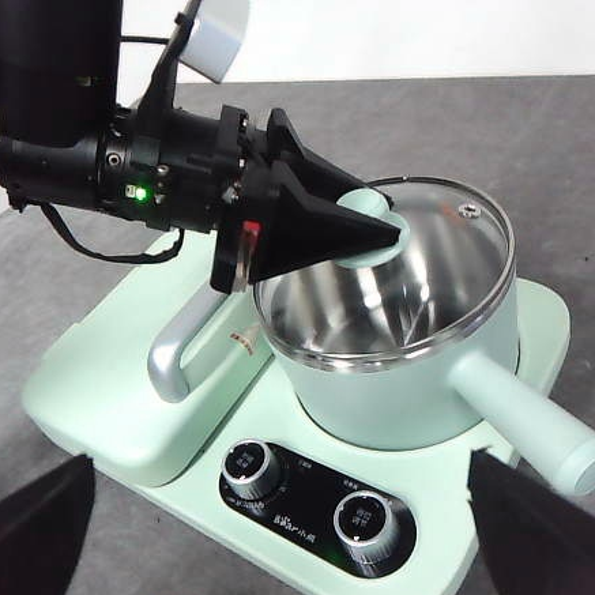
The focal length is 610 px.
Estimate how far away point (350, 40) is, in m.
0.818
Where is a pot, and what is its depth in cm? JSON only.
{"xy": [373, 361], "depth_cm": 31.8}
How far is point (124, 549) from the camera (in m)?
0.453
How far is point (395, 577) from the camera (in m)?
0.323
